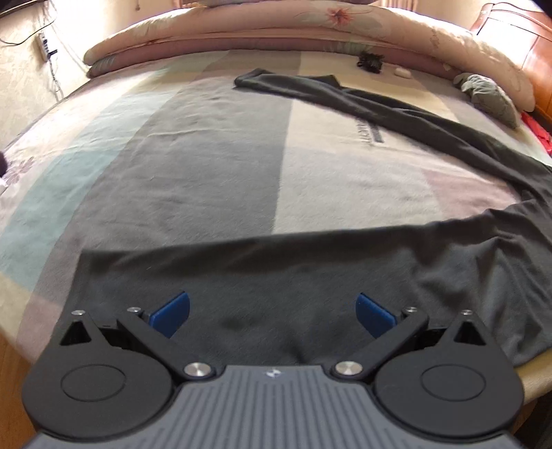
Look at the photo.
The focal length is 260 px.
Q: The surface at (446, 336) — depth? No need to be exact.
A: about 7 cm
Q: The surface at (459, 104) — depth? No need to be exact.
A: about 46 cm
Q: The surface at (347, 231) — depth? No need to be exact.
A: about 20 cm
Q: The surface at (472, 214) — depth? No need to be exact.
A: about 23 cm
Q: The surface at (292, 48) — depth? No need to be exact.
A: about 69 cm
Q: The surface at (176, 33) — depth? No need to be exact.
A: about 66 cm
